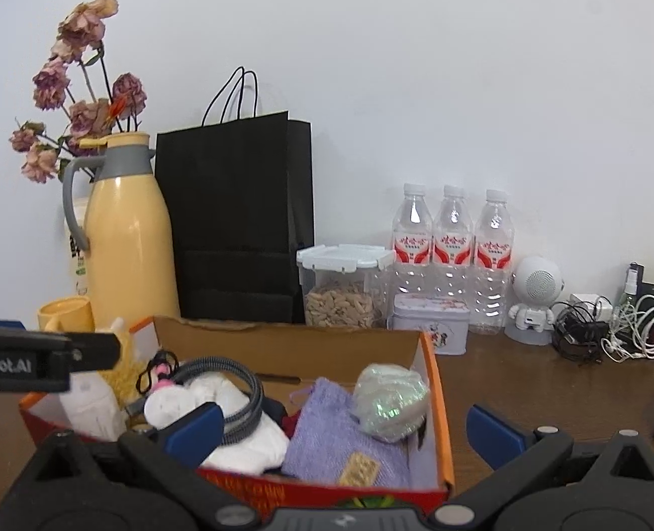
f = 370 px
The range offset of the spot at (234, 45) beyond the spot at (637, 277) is 13.0 cm.
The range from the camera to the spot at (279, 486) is 17.2 cm.
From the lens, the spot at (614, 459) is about 5.7 cm away.
